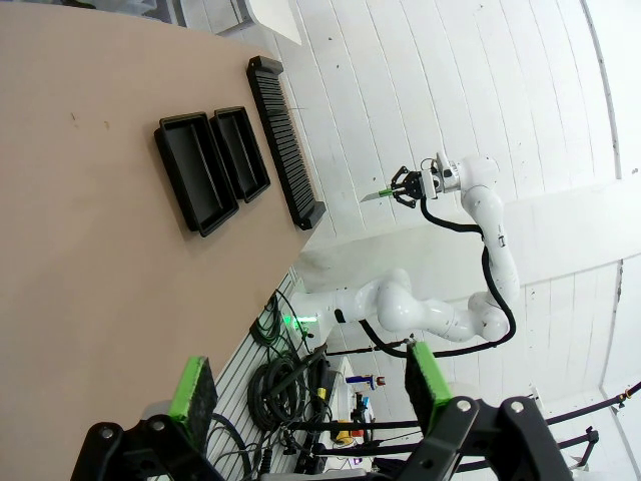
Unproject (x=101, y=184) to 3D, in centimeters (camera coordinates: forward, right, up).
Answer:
(38.5, -26.5, 7.3)

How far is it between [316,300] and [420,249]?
117.3cm

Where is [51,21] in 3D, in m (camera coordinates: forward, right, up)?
(0.299, -0.335, 0.279)

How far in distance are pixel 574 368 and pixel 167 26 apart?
3.238 m

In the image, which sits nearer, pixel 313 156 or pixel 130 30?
pixel 130 30

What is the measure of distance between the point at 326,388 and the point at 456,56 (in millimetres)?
1808

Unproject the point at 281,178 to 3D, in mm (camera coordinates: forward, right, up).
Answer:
(936, -95, 172)

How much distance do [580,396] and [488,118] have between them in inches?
97.74

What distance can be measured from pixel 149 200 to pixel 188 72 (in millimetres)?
293

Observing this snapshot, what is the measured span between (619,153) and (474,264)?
3.992 feet

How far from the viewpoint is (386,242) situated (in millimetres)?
2185

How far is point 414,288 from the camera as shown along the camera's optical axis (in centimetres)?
221.7

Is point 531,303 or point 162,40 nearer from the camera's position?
point 162,40

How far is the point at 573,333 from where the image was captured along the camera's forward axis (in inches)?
85.45

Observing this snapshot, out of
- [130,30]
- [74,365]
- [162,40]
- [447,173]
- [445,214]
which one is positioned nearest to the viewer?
[74,365]

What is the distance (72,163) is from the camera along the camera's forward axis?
34.3cm

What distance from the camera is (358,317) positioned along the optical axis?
112.6 centimetres

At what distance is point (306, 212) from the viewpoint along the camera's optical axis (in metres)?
1.018

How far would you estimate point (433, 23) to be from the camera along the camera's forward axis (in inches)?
66.49

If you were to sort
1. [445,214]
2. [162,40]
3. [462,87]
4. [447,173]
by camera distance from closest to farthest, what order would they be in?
[162,40] < [447,173] < [462,87] < [445,214]

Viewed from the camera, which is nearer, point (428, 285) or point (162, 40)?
point (162, 40)

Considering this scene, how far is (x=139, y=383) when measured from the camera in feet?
1.256

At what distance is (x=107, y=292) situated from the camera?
1.213 ft
